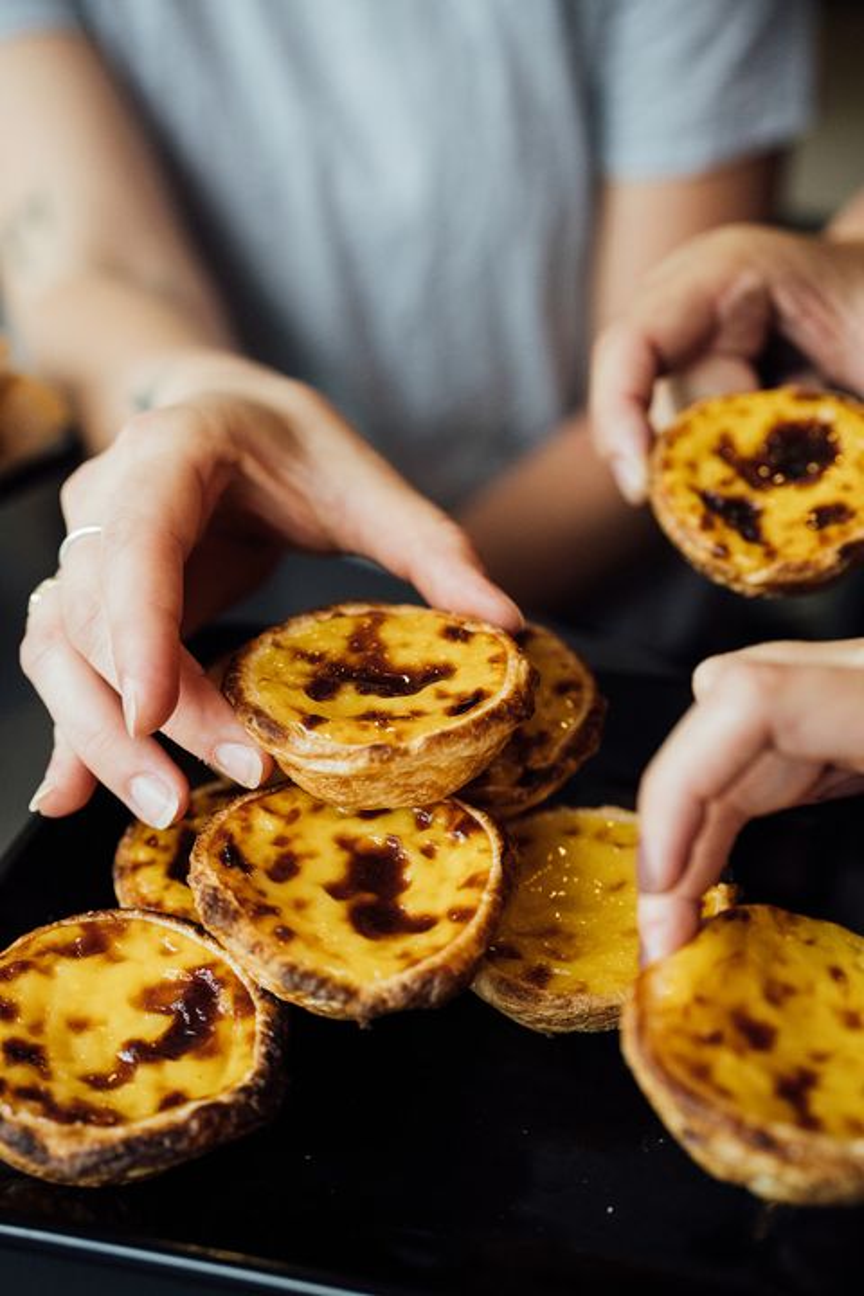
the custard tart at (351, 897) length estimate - 7.3 cm.
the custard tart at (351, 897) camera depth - 46.7 cm.
